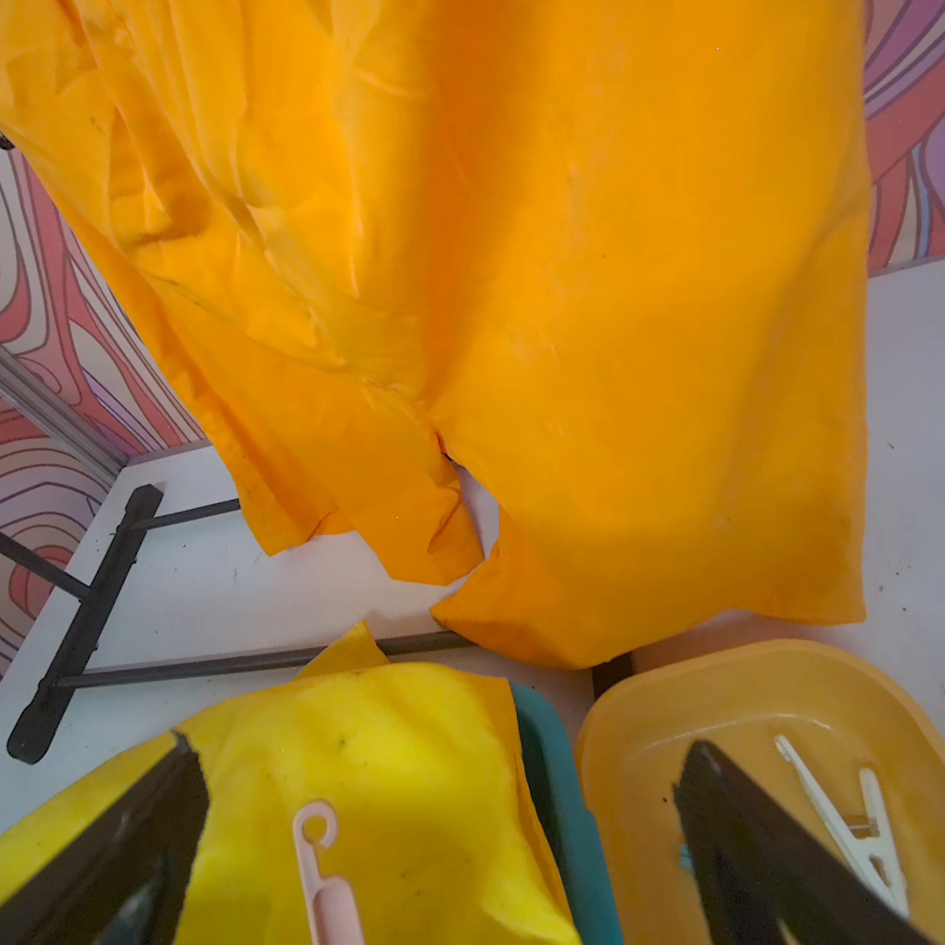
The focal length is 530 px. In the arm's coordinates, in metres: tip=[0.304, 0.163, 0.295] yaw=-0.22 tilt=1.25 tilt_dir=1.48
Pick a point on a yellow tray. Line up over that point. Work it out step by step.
Yellow tray: at (796, 689)
Spot straight below the gripper: (606, 912)
Offset right in the picture ≈ 0.114 m
Offset up in the picture ≈ 0.098 m
Picture right, in the arm's axes = (cos(yaw), sin(yaw)) = (cos(-0.22), sin(-0.22)) = (0.976, -0.218)
Picture up, in the arm's axes = (-sin(yaw), cos(yaw)) = (0.218, 0.976)
Move = offset right * picture right + offset up * picture up = 0.114 * (0.976, -0.218) + 0.098 * (0.218, 0.976) = (0.133, 0.071) m
New position = tip + move = (0.304, 0.163) + (0.133, 0.071) = (0.437, 0.234) m
Length of the move = sqrt(0.133^2 + 0.071^2) = 0.151 m
Already lined up (within 0.02 m)? 0.151 >= 0.02, so no
